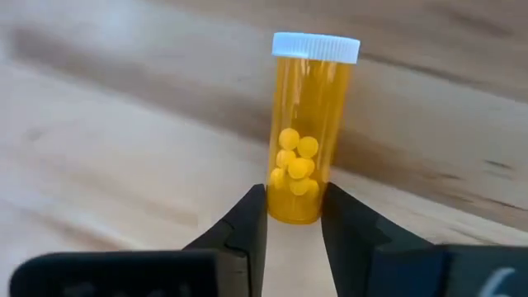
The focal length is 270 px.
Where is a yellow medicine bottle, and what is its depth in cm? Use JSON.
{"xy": [309, 133], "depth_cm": 8.9}
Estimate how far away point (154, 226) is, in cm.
14.4
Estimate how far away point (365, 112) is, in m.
0.101
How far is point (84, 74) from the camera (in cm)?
12.5
